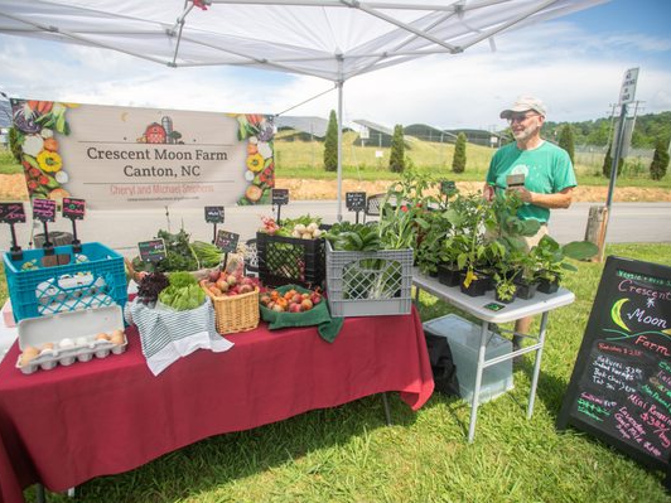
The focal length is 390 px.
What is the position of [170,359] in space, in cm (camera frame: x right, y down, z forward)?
(-63, 42, 148)

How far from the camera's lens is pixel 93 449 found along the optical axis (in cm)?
143

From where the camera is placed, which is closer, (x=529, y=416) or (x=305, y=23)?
(x=529, y=416)

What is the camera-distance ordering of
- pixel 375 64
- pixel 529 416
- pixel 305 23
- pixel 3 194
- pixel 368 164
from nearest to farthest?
pixel 529 416 < pixel 305 23 < pixel 375 64 < pixel 3 194 < pixel 368 164

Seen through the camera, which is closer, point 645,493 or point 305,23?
point 645,493

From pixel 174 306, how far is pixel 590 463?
2.32 meters

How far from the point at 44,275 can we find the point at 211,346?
0.67 meters

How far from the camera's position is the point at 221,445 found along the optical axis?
220 cm

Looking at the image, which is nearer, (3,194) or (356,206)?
(356,206)

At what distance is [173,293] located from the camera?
1598 millimetres

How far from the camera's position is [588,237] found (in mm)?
6338

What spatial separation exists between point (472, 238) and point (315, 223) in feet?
2.82

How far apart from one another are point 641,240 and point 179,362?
979cm

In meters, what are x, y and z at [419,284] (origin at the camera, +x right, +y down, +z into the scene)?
(0.49, 0.19, 2.28)

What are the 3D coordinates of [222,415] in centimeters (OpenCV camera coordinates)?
(-49, 71, 166)

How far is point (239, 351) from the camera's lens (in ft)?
5.32

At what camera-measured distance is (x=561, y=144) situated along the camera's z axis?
2103cm

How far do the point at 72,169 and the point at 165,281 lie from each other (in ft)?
7.41

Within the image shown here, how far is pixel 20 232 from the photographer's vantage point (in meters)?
7.17

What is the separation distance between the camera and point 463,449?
7.31 ft

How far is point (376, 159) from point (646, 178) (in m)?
15.7

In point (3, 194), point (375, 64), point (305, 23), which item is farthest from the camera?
point (3, 194)

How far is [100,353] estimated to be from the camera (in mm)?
1459
